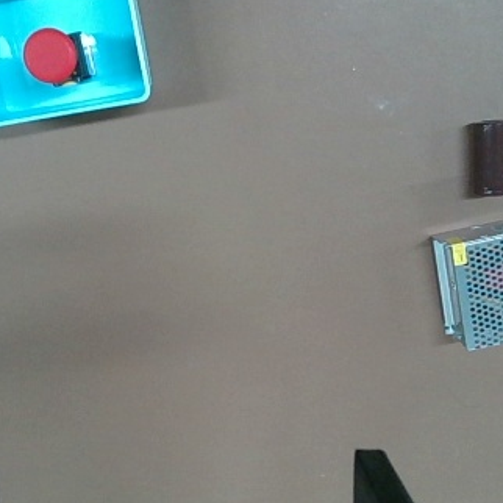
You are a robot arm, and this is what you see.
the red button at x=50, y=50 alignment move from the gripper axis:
Left: 10.9 centimetres and up: 17.2 centimetres
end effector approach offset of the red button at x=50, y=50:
28.2 centimetres
